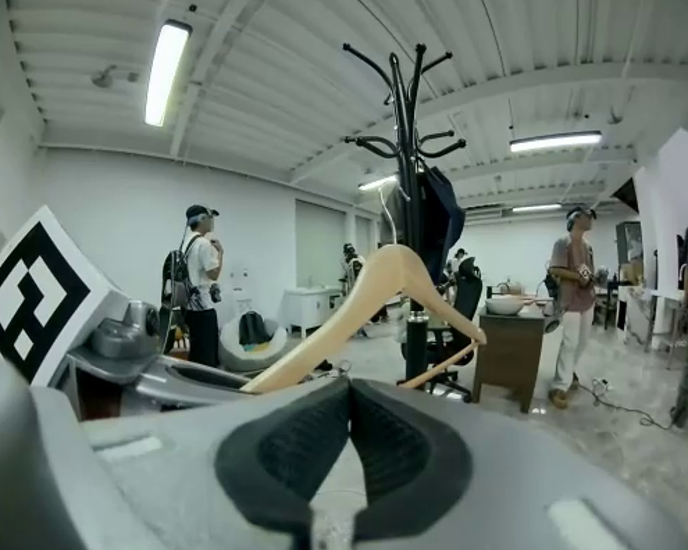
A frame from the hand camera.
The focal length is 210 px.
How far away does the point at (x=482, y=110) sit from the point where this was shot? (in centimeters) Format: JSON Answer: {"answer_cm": 182}
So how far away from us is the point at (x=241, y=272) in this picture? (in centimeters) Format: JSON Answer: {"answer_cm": 305}
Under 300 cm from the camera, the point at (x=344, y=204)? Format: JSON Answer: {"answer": false}
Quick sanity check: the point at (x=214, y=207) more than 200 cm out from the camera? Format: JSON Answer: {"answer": true}
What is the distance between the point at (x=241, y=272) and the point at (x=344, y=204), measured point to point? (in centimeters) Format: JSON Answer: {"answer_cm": 269}
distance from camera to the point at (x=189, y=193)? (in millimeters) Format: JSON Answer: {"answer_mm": 2584}
